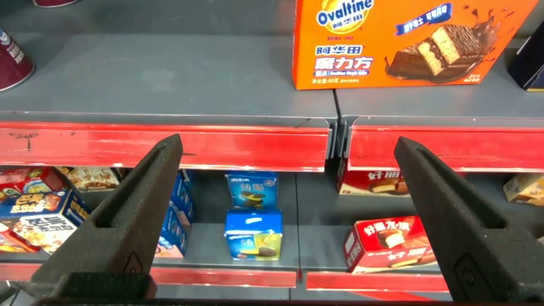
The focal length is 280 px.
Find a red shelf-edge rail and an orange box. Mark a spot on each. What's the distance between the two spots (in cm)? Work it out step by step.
Red shelf-edge rail: pixel (48, 144), depth: about 24.1 cm
Orange box: pixel (372, 42), depth: about 22.3 cm
Gap in the image plane: about 28.9 cm
Depth gap = 24.1 - 22.3 = 1.8 cm
Total distance = sqrt(gap in the image plane^2 + depth gap^2) = sqrt(28.9^2 + 1.8^2) = 29.0 cm
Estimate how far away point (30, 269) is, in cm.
55.2
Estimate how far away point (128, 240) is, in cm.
7.6
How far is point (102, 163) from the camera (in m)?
0.253
